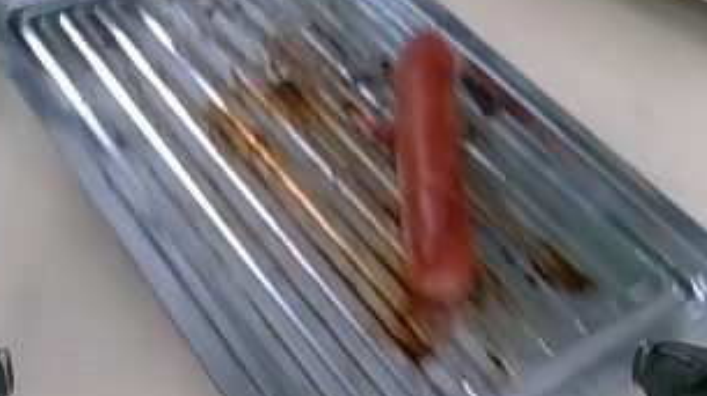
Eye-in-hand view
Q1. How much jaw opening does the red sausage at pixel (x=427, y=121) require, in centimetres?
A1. I'd say 1.9 cm.

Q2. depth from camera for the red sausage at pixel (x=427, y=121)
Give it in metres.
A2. 0.266 m or so.

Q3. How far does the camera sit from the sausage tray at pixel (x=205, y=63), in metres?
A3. Estimated at 0.303 m.

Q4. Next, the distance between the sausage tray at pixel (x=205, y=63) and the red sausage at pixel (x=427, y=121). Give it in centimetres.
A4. 8.2 cm or so.

